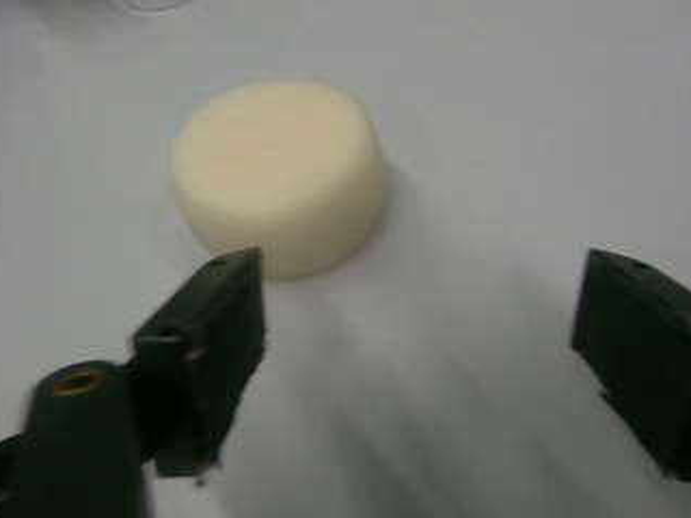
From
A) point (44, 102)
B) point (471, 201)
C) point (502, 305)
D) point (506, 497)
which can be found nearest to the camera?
point (506, 497)

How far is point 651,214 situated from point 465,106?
0.085 metres

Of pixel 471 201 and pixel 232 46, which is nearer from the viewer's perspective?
pixel 471 201

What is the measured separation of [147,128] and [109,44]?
7.9 cm

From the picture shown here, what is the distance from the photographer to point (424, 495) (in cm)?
11.7

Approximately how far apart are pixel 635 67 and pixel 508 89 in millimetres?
60

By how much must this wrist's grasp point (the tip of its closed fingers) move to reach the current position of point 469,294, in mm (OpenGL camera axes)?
(24, -5, -36)

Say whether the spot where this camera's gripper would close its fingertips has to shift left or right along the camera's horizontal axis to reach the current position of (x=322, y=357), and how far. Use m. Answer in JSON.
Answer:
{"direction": "left", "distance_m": 0.022}

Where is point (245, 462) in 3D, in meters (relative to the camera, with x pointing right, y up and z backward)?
(-0.026, -0.054, -0.125)

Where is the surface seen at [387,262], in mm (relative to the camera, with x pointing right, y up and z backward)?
(14, -1, -157)

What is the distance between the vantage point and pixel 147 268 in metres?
0.165

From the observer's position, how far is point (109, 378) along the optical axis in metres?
0.066

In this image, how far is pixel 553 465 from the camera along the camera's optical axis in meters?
0.117

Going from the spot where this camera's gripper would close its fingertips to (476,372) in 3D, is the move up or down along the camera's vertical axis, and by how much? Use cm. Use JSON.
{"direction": "down", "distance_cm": 2.6}

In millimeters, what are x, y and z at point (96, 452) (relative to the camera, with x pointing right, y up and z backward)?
(-27, -21, -53)

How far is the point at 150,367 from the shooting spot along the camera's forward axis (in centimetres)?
6.8

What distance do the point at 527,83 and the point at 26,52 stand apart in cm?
25.3

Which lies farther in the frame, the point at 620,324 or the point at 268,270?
the point at 268,270

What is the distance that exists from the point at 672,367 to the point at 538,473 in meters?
0.061

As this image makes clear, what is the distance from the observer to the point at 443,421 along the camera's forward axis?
0.414 feet

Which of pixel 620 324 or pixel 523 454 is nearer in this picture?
pixel 620 324

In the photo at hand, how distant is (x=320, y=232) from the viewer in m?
0.139

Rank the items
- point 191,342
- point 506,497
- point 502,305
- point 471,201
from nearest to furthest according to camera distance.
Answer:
1. point 191,342
2. point 506,497
3. point 502,305
4. point 471,201

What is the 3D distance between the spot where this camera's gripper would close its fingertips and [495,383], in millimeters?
44

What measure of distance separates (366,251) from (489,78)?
108 mm

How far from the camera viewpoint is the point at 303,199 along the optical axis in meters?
0.133

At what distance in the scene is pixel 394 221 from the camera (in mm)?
166
